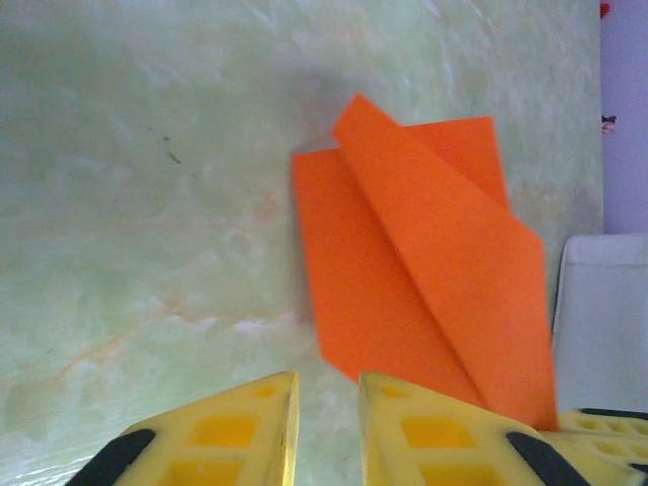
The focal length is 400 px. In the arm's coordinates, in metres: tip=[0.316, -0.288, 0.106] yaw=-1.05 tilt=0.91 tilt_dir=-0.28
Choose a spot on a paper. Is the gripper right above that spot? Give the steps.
Paper: at (425, 273)
Spot straight below the gripper: (179, 326)
Offset right in the image ≈ 0.080 m
Offset up in the image ≈ 0.022 m
Image right, in the arm's axes = (cos(yaw), sin(yaw)) = (cos(-1.05), sin(-1.05)) = (0.498, -0.867)
Image up, in the arm's axes = (-sin(yaw), cos(yaw)) = (0.867, 0.498)
Move = offset right × image right + offset up × image up = 0.080 × (0.498, -0.867) + 0.022 × (0.867, 0.498) = (0.059, -0.058) m
Target = tip + move = (0.316, -0.288) + (0.059, -0.058) = (0.375, -0.346) m
Distance to move = √(0.059² + (-0.058)²) = 0.083 m
Lined up (within 0.02 m)? 0.083 ≥ 0.02, so no
